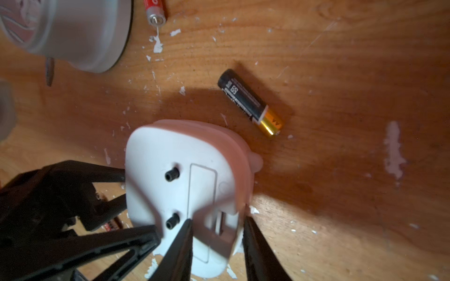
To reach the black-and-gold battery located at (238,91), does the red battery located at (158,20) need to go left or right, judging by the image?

right

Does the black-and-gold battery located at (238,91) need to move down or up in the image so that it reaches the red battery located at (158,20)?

up

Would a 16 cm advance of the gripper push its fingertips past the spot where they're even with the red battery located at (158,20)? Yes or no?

yes

